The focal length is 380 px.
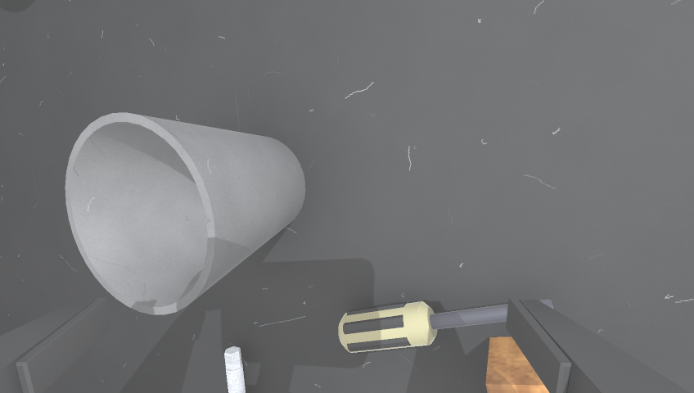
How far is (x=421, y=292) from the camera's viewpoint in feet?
0.584

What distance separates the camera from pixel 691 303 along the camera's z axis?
0.138 m

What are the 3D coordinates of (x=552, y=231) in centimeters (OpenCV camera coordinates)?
(8.2, 1.4, 15.2)

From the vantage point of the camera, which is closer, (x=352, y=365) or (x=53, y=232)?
(x=352, y=365)

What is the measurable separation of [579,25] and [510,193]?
6.5cm

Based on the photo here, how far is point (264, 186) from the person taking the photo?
0.151 metres

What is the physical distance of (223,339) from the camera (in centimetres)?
23.4

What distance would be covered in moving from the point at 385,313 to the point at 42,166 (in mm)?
266

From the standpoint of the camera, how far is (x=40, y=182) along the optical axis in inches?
10.90

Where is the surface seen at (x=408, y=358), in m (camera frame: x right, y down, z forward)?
(0.030, 0.079, 0.187)

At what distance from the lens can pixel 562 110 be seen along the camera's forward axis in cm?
14.3

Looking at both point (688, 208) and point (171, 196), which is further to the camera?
point (171, 196)

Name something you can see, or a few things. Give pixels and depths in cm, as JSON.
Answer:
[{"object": "screwdriver", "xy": [407, 325], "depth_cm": 16.3}, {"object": "cup", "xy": [162, 207], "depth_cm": 17.5}]

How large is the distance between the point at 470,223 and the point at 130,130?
139mm

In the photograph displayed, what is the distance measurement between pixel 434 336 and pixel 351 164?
0.278ft

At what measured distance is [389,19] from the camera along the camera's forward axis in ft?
0.528

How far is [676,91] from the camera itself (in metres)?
0.129
